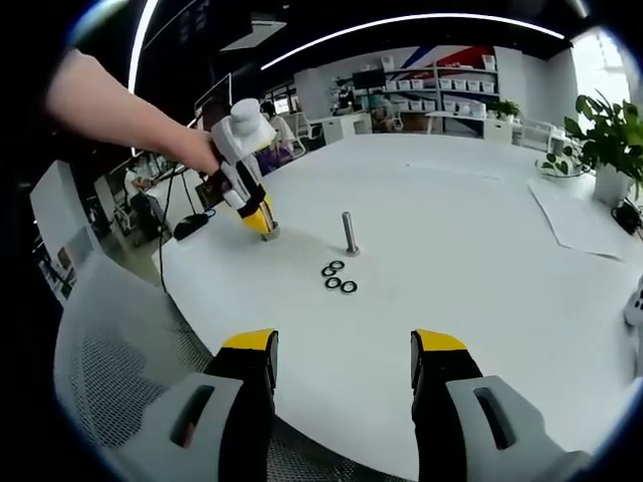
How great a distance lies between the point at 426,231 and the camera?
292mm

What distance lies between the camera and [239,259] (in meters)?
0.33

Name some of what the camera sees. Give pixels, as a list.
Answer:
- plant (603, 136)

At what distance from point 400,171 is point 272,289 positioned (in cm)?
43.2

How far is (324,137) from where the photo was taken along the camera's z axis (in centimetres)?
350.9

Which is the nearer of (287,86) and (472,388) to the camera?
(472,388)

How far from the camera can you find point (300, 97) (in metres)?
5.04

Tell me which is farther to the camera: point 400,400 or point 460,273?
point 460,273

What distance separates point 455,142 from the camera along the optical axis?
74.2cm

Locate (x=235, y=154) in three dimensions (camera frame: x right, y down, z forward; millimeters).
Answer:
(-130, -113, 240)

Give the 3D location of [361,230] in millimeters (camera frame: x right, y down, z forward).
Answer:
(41, -15, 325)

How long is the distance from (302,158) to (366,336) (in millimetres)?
811

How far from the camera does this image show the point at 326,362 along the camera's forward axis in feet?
0.55

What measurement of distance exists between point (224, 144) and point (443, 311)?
12.78 inches

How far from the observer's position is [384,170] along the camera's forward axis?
0.54 m

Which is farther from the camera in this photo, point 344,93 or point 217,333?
point 344,93

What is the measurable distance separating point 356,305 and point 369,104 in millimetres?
4296

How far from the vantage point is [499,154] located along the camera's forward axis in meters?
0.56
